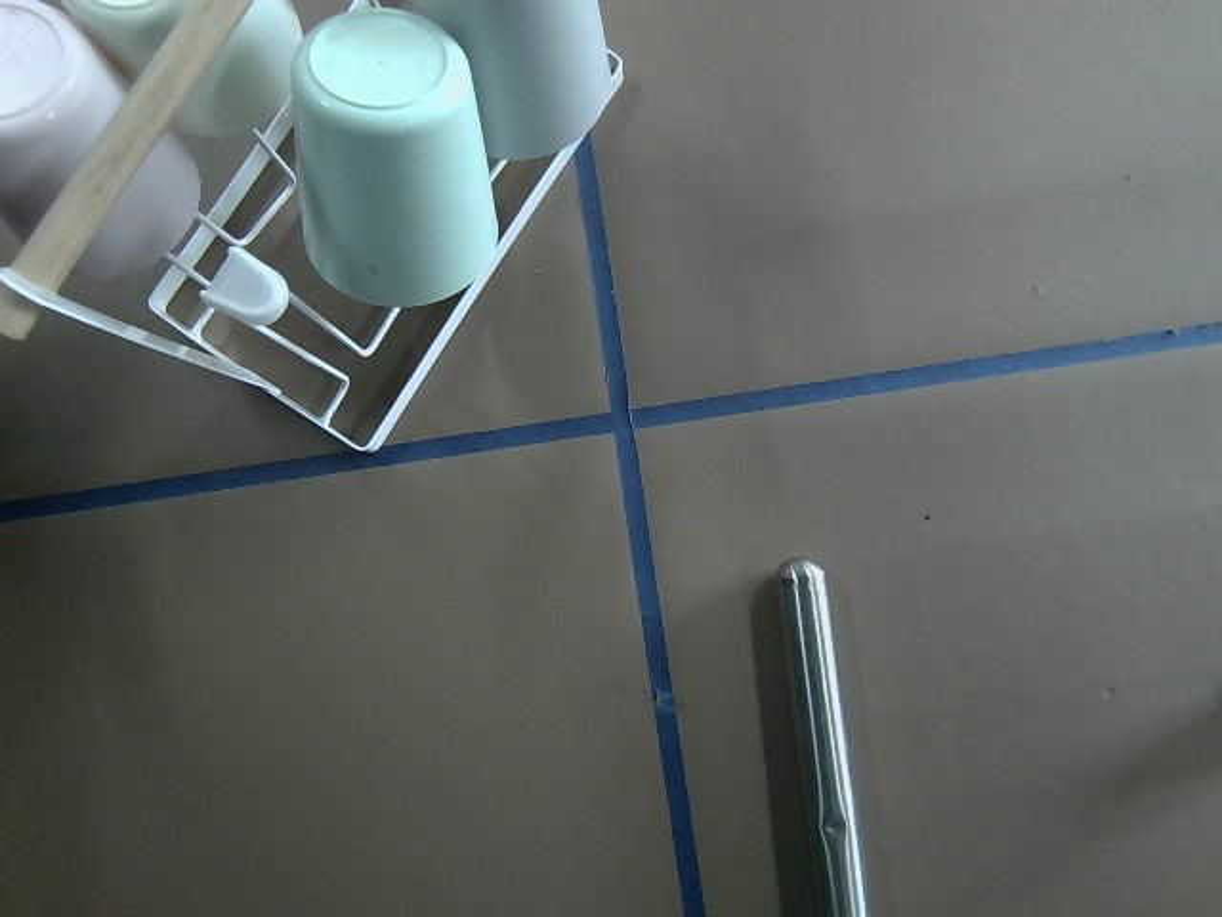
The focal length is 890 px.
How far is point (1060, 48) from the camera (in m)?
0.433
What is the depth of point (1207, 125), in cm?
42.8
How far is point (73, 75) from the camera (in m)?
0.295
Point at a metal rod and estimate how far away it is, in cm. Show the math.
Location: (820, 746)
Edge pixels: (797, 742), (846, 735)
Span in pixels = sqrt((846 - 797)^2 + (742 - 735)^2) = 49 px
Physical span ≈ 2.2 cm
Distance = focal length * physical span / span in pixels = 890 * 2.2 / 49 = 40.0 cm
